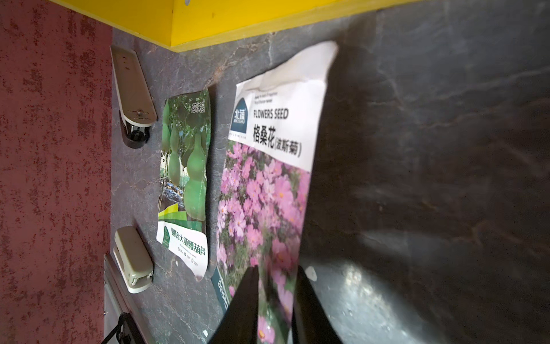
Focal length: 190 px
Query: Is rightward gripper motion going to take it toward the beige stapler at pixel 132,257?
a) Yes
b) No
Result: b
Query: Looking at the picture, is the beige stapler down or up from the seed bag at pixel 186,113? Just say which.
a) up
b) down
Result: b
Query: Would the seed bag at pixel 186,113 require a move to the left to line up with the stationary gripper?
a) No
b) Yes
Result: a
